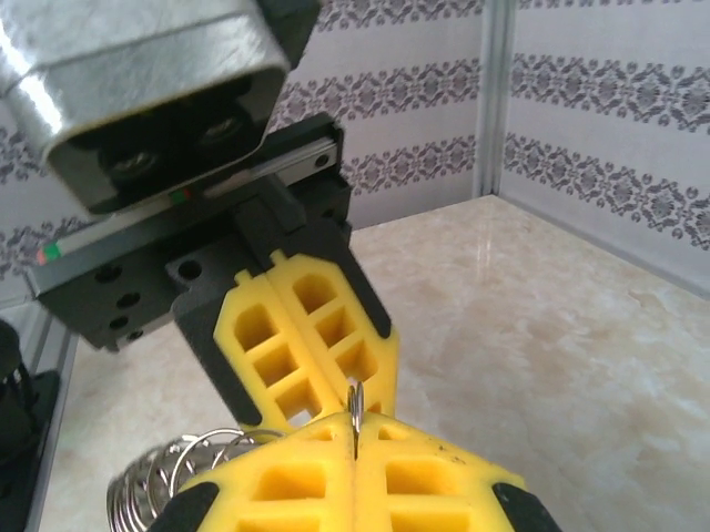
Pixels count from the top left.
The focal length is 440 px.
Question: Give me the depth of pixel x=606, y=145.
(A) 30 cm
(B) 63 cm
(C) 43 cm
(D) 20 cm
Answer: (B)

Question: Give me the range from the camera to pixel x=693, y=23.
(A) 201 cm
(B) 99 cm
(C) 49 cm
Answer: (C)

Question: Give the depth of pixel x=353, y=408 relative to the camera.
(A) 65 cm
(B) 17 cm
(C) 9 cm
(D) 34 cm
Answer: (C)

Question: How much more remote from the camera is pixel x=688, y=81 than pixel x=267, y=350?
(A) 40 cm
(B) 59 cm
Answer: (A)

Question: what is distance between pixel x=606, y=145 and pixel x=230, y=113
(A) 15 cm
(B) 33 cm
(C) 145 cm
(D) 69 cm
Answer: (D)

Question: I'd like to know the distance between pixel x=353, y=408 and pixel x=693, y=23.
(A) 247 cm
(B) 63 cm
(C) 125 cm
Answer: (B)

Question: Of pixel x=348, y=151 and pixel x=230, y=113, which is a longer way from the camera?
(A) pixel x=230, y=113
(B) pixel x=348, y=151
Answer: (B)

